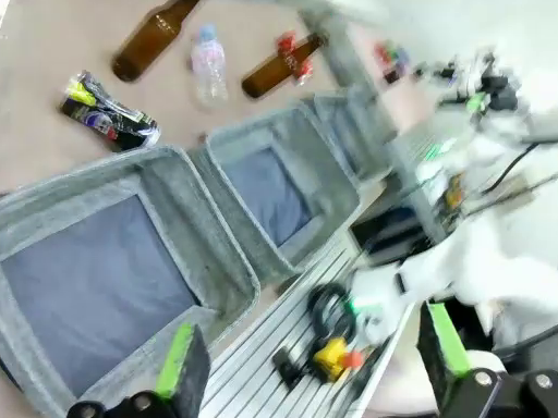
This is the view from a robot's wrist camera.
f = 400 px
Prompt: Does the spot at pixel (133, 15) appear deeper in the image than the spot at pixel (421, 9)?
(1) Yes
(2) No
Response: (2) No

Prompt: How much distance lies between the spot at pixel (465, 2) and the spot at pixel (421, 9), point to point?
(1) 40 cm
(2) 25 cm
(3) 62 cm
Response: (1) 40 cm

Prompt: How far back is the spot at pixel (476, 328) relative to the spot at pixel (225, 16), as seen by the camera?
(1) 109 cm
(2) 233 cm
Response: (1) 109 cm

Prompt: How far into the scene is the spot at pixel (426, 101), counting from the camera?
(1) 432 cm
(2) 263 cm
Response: (2) 263 cm

